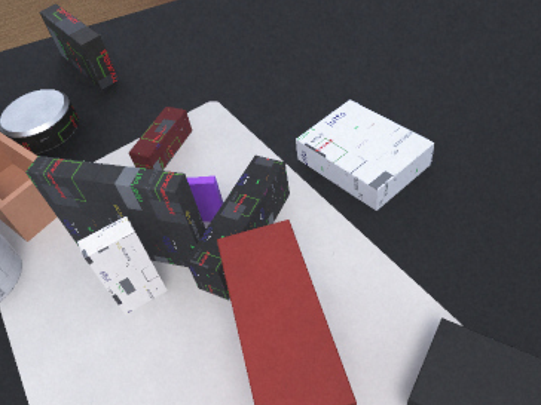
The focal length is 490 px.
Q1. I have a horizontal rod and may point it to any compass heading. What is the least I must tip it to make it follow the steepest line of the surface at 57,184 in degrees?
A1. 90

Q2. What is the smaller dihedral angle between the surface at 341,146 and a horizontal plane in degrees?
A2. 0

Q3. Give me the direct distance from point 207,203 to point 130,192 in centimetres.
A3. 9.2

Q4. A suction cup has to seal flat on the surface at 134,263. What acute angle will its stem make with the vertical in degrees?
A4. 90

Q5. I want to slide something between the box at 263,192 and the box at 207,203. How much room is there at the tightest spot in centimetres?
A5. 1.3

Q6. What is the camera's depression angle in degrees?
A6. 49

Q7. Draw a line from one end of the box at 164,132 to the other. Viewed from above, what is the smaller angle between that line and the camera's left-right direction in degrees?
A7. 66

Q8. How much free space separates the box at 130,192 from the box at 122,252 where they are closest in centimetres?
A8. 1.4

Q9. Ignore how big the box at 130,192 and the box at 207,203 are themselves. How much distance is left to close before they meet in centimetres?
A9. 3.0

